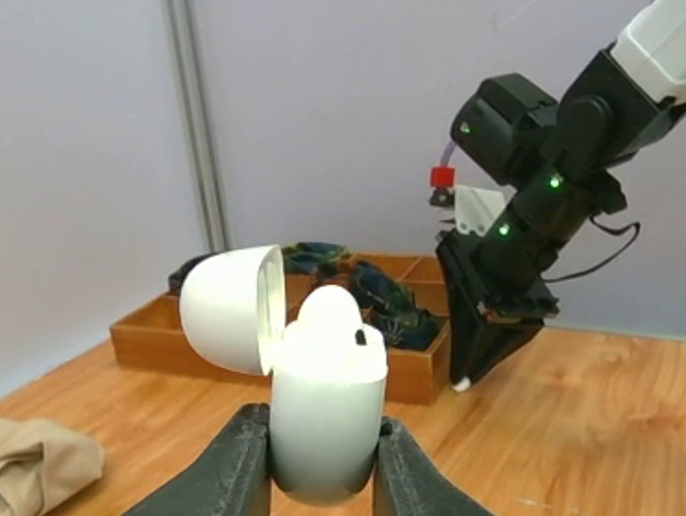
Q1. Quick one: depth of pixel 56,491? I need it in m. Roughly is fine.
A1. 0.50 m

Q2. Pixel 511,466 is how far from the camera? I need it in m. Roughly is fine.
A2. 0.52 m

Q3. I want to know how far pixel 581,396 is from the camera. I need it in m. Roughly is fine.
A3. 0.61 m

